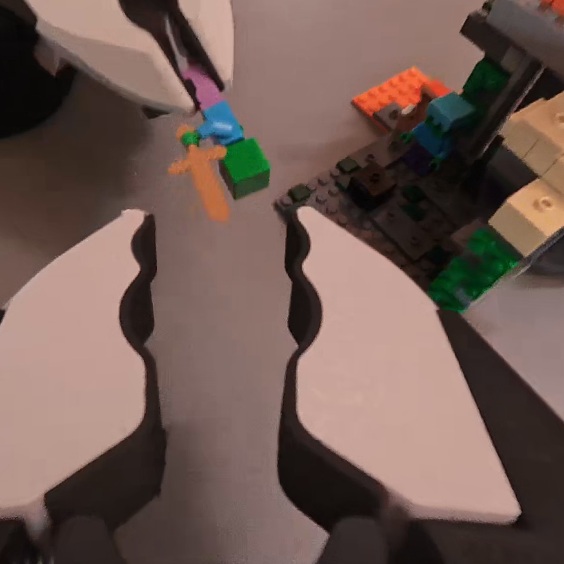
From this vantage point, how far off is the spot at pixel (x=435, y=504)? 68 millimeters
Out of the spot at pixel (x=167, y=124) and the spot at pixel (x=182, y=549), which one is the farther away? The spot at pixel (x=167, y=124)
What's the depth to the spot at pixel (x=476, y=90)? 248 millimeters
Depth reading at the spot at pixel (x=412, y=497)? 68 millimeters
